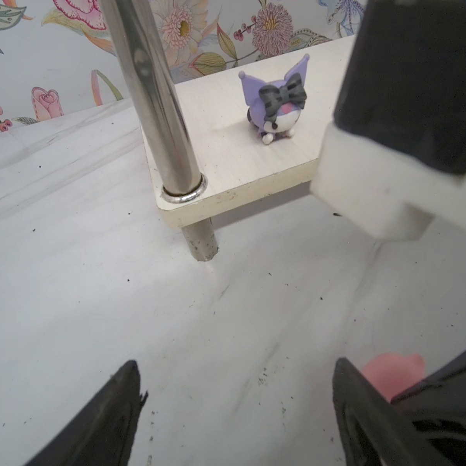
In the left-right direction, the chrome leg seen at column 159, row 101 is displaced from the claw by 3.7 centimetres to the left.
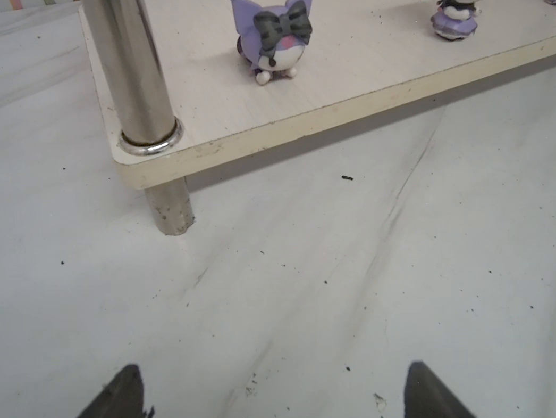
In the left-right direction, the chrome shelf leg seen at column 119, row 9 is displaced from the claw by 5.5 centimetres to the left.
